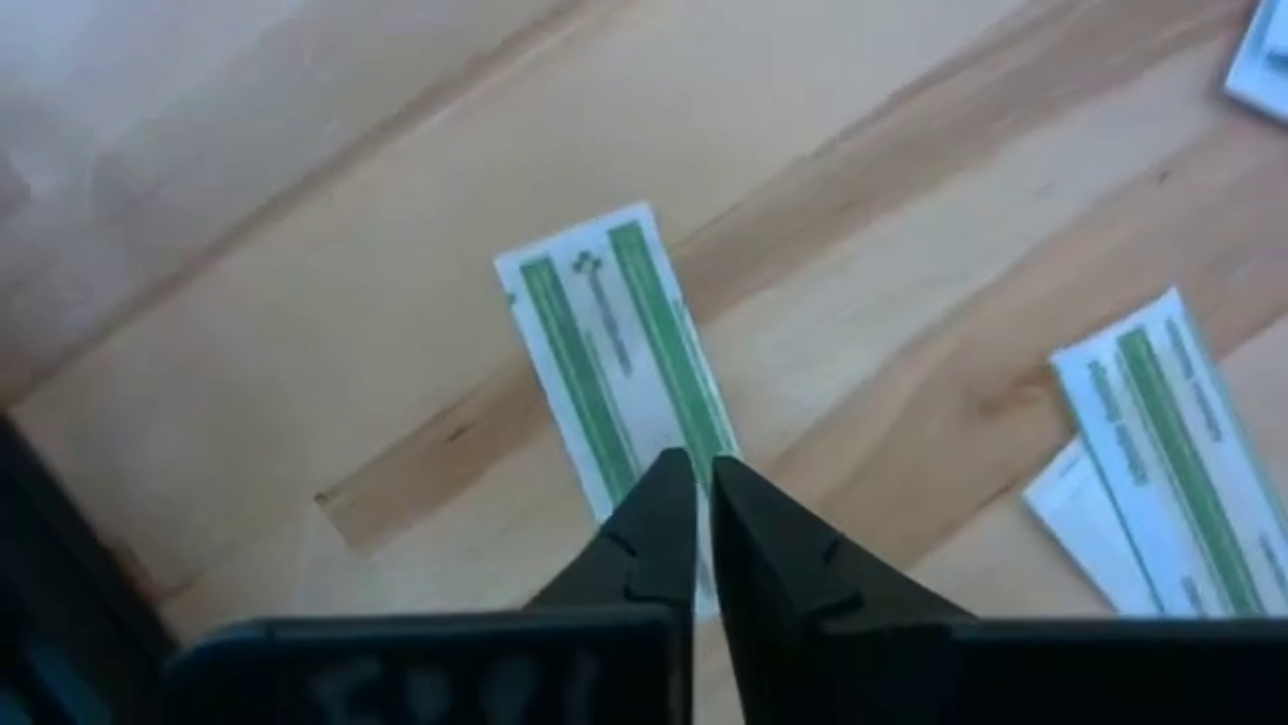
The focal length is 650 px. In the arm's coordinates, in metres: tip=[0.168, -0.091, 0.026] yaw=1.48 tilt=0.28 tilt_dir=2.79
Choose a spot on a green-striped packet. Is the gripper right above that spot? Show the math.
Green-striped packet: pixel (614, 349)
Going straight down, the gripper lands at: (686, 445)
Gap right in the picture ≈ -0.015 m
Gap up in the picture ≈ 0.021 m
Picture right, in the arm's axes = (cos(yaw), sin(yaw)) = (cos(1.48), sin(1.48)) = (0.091, 0.996)
Picture up, in the arm's axes = (-sin(yaw), cos(yaw)) = (-0.996, 0.091)
Move = gap right × picture right + gap up × picture up = -0.015 × (0.091, 0.996) + 0.021 × (-0.996, 0.091) = (-0.022, -0.013) m
New position = tip + move = (0.168, -0.091) + (-0.022, -0.013) = (0.146, -0.104) m
Length of the move = √((-0.022)² + (-0.013)²) = 0.026 m
Lined up (within 0.02 m)? 0.026 ≥ 0.02, so no
